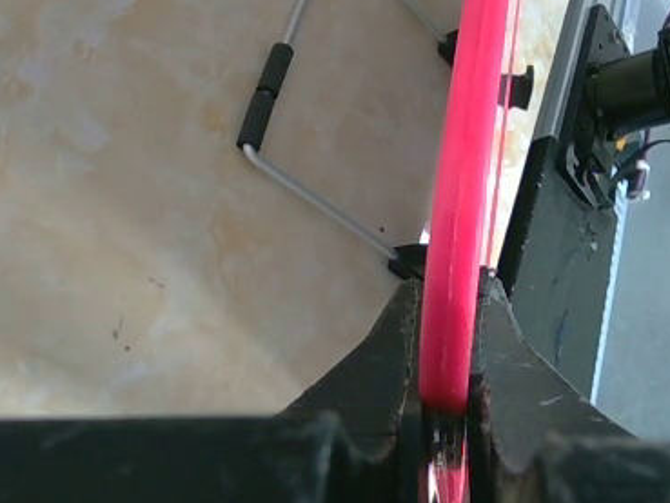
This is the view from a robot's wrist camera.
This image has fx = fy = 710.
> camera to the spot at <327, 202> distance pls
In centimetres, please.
34.5 cm
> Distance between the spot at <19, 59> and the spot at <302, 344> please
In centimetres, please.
15.8 cm
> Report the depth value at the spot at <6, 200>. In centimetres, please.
24.5 cm
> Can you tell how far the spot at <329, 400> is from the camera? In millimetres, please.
87 mm
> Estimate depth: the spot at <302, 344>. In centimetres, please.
32.5 cm
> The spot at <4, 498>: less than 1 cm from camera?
no
